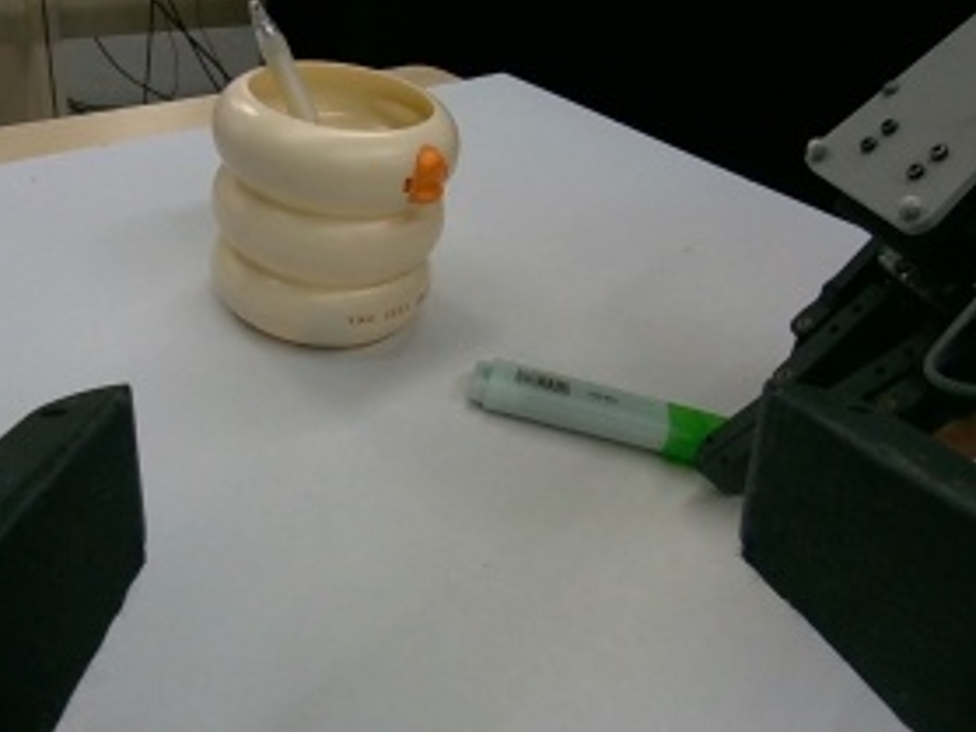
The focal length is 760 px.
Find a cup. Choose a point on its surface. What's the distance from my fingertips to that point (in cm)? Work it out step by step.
Where the fingertips would meet: at (448, 418), depth ~ 11.4 cm
Cup: at (330, 183), depth ~ 28.4 cm
Forward = object depth - fingertip depth = 28.4 - 11.4 = 17.0 cm
Right of the fingertips ~ -3.0 cm
Down from the fingertips ~ -7.6 cm
Distance = sqrt(forward**2 + right**2 + down**2) = sqrt(17.0**2 + (-3.0)**2 + (-7.6)**2) = 18.9 cm
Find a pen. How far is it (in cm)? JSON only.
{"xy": [666, 429], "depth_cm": 30.9}
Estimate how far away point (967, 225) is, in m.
0.22
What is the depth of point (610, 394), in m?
0.32
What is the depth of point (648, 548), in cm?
27.6
